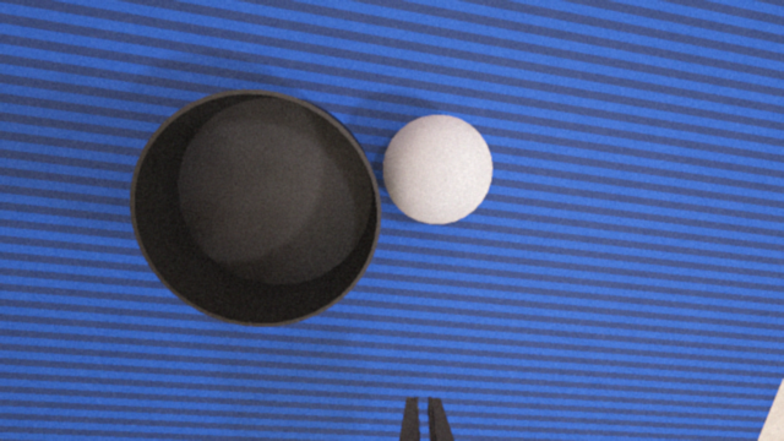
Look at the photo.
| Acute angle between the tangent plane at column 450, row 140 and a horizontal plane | 38° |
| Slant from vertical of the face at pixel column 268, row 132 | 90° |
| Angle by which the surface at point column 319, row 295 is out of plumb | 0° |
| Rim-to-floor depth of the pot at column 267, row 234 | 0.049 meters |
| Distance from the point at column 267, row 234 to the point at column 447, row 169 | 0.117 meters |
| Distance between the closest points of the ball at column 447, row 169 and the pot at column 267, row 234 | 0.005 meters |
